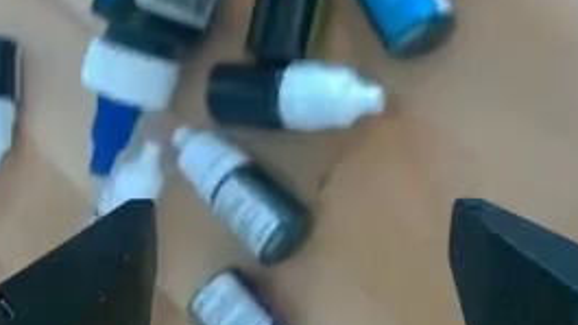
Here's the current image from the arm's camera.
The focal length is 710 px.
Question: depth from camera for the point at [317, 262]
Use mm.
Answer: 195 mm

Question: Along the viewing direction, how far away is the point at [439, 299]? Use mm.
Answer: 179 mm

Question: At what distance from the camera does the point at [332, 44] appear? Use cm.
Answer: 20 cm

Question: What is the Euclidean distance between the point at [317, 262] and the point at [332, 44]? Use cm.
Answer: 6 cm

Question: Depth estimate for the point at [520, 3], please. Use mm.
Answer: 174 mm

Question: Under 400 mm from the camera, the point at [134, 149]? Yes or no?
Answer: Yes

